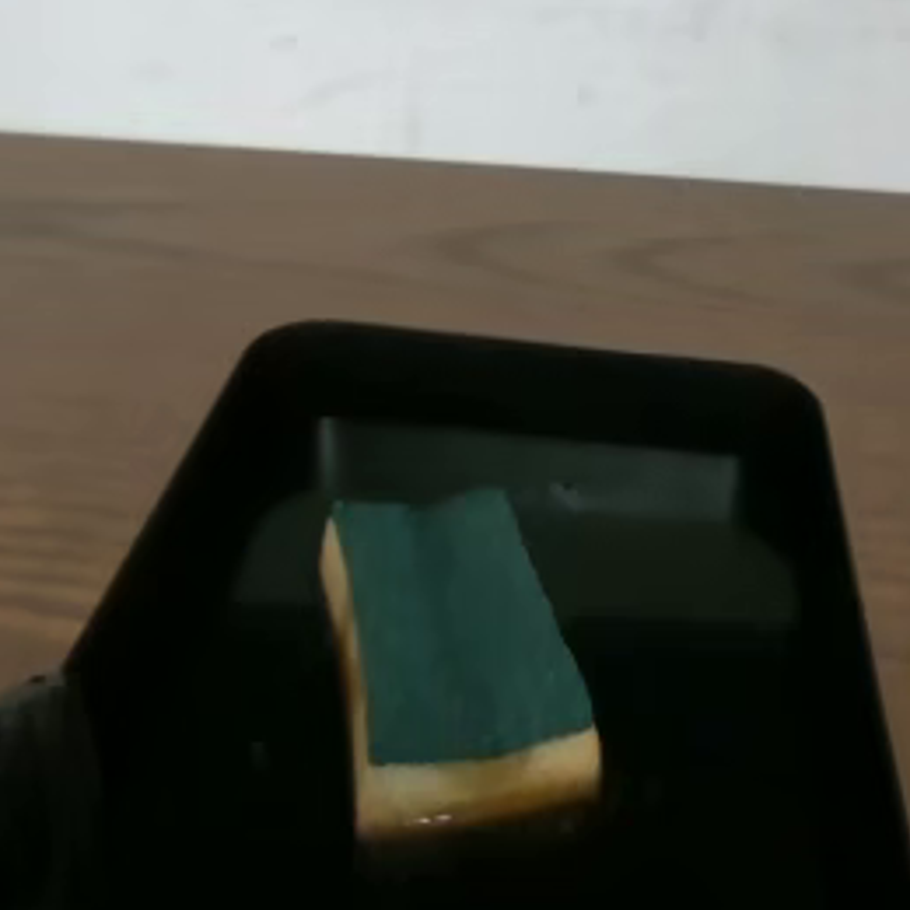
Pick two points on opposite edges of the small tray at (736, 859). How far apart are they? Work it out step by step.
Real span ≈ 19.2 cm
Opposite edges: (82, 643), (866, 643)
Span in the image = 866 − 82 = 784 px
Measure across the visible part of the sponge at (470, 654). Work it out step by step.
Real span ≈ 5.3 cm
Opposite edges: (343, 673), (561, 642)
Span in the image = √((561 − 343)² + (673 − 642)²) = 220 px
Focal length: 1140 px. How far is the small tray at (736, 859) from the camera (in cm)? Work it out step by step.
Depth = focal length × real span / span in the image = 1140 × 19.2 / 784 = 27.9 cm
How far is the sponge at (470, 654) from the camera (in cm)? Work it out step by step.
Depth = focal length × real span / span in the image = 1140 × 5.3 / 220 = 27.5 cm
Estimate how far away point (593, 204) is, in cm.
58.2
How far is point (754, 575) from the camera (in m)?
0.351
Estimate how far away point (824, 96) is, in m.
0.613
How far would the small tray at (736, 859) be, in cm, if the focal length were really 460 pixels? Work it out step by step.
Depth = focal length × real span / span in the image = 460 × 19.2 / 784 = 11.3 cm
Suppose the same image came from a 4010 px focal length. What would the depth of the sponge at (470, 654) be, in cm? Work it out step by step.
Depth = focal length × real span / span in the image = 4010 × 5.3 / 220 = 96.6 cm
